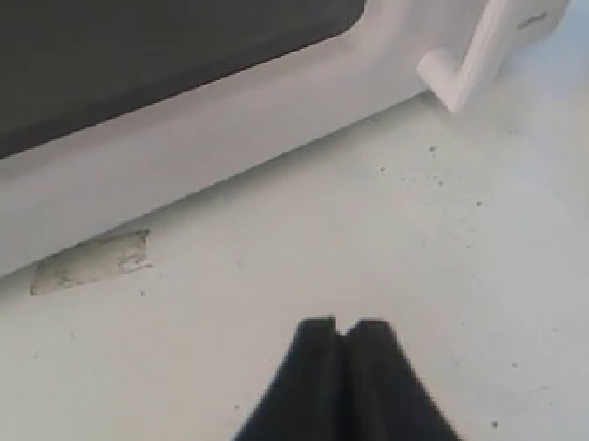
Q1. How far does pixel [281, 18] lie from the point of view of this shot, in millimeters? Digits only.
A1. 361

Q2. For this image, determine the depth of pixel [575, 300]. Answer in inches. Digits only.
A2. 16.2

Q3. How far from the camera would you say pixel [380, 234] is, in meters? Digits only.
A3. 0.422

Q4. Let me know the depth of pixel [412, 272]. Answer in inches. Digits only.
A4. 16.2

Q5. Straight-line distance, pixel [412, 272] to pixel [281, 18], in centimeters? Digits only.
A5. 13.7

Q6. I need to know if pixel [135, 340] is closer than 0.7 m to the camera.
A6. yes

